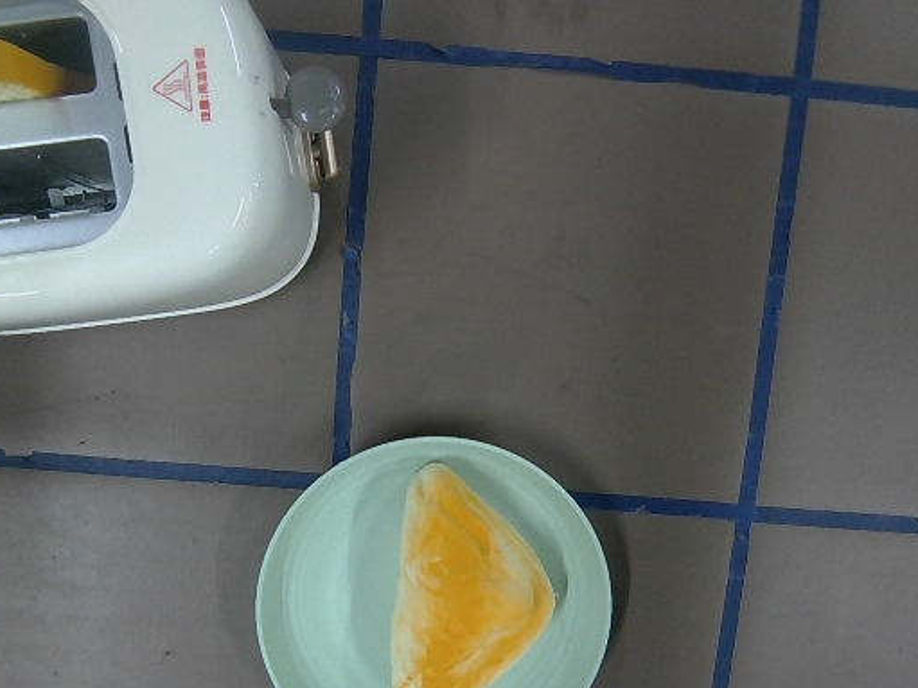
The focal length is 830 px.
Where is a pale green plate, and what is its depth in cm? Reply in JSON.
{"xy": [326, 591], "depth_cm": 48.3}
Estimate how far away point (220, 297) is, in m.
0.39
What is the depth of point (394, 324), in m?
0.47
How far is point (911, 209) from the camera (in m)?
0.47
